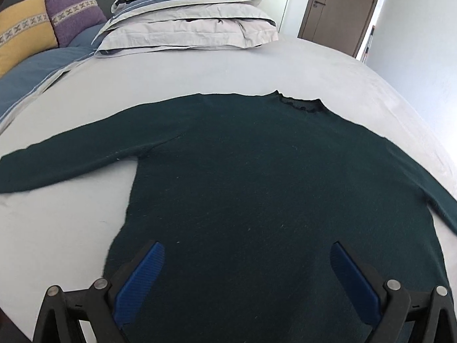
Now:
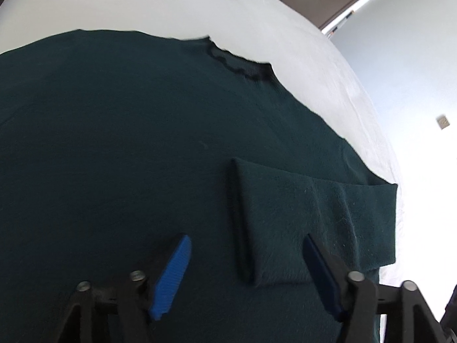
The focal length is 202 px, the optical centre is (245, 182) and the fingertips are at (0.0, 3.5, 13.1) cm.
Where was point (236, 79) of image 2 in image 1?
[302, 114]
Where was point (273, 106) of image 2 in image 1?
[329, 124]
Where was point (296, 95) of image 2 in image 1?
[343, 116]
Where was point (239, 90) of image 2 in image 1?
[306, 119]
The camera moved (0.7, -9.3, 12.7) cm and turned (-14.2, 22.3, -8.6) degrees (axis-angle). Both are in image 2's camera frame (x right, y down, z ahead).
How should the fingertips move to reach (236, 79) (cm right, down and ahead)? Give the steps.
In image 1: (302, 114)
Lens distortion: too large to triangulate
Depth ≈ 21.4 cm
Right of the camera ≈ -1.1 cm
Down from the camera ≈ -11.9 cm
From the fingertips = (right, down, depth) − fingertips = (-1.1, -11.9, 21.4) − (0.0, 3.5, 13.1) = (-1.1, -15.4, 8.3) cm
Would closing now pinch that exact spot? no
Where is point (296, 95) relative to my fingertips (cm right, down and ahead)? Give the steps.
In image 1: (343, 116)
Lens distortion: too large to triangulate
Depth ≈ 30.1 cm
Right of the camera ≈ 8.2 cm
Down from the camera ≈ -14.2 cm
From the fingertips = (right, down, depth) − fingertips = (8.2, -14.2, 30.1) − (0.0, 3.5, 13.1) = (8.2, -17.7, 17.0) cm
Would closing now pinch that exact spot? no
